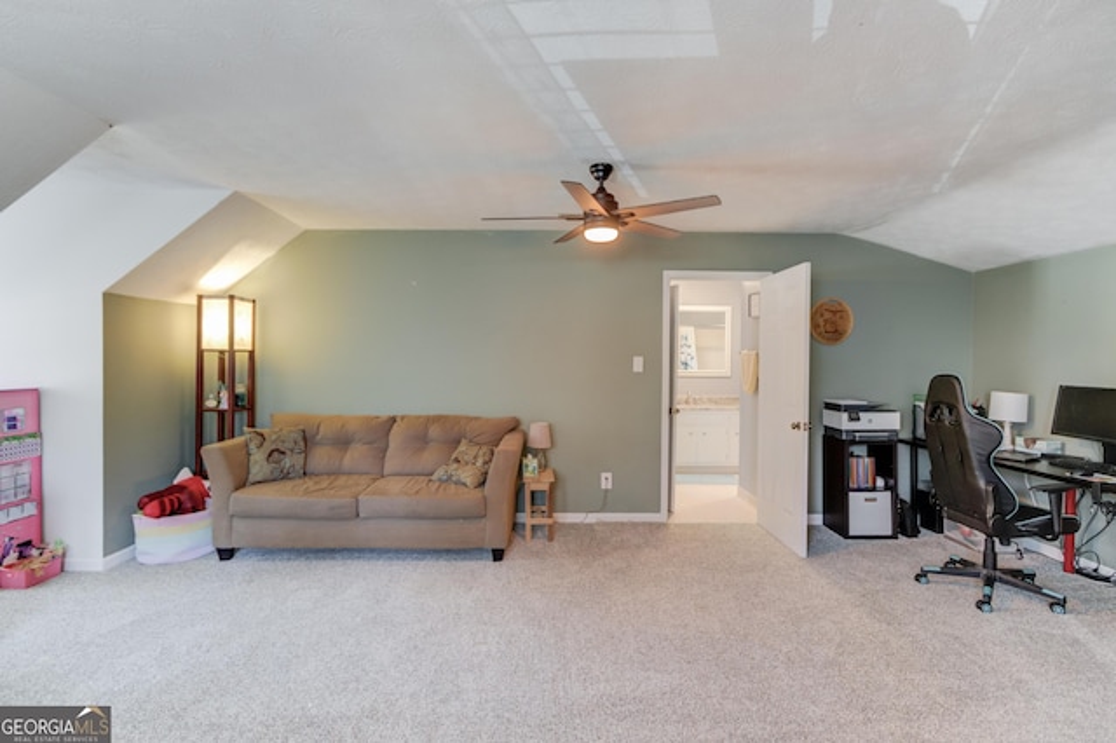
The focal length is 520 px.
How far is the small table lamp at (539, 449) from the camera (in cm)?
405.9
